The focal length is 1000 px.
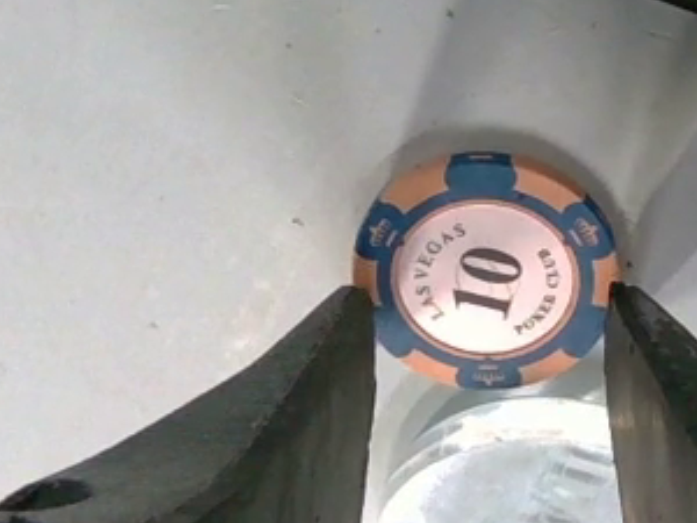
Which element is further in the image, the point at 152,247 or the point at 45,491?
the point at 152,247

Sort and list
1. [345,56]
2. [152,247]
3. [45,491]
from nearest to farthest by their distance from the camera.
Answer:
[45,491] < [345,56] < [152,247]

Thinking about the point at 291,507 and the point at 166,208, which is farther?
the point at 166,208

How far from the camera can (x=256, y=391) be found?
0.10 metres

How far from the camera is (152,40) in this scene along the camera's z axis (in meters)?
0.14

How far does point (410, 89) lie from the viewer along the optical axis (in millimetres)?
138

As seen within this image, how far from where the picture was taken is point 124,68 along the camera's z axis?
0.14 meters

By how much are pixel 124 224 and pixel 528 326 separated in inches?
2.49

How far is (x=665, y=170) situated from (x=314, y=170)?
5.1 cm

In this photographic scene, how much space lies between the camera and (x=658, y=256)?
0.14 m

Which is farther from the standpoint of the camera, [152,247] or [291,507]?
[152,247]

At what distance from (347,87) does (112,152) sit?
0.121ft

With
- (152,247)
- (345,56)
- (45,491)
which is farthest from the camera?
(152,247)

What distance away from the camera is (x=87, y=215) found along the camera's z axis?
0.16 meters

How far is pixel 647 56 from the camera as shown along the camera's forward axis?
0.13 m

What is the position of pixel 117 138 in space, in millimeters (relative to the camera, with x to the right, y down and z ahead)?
(-33, -18, 150)

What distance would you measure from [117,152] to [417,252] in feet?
0.15

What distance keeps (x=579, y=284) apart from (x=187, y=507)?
3.40 inches

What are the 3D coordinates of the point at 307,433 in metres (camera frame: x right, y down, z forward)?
(-0.003, 0.016, 0.097)

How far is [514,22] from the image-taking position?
130 millimetres

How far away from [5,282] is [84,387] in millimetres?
22

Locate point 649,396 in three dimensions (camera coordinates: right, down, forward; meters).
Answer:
(0.031, 0.014, 0.102)

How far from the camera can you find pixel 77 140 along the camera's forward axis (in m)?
0.15
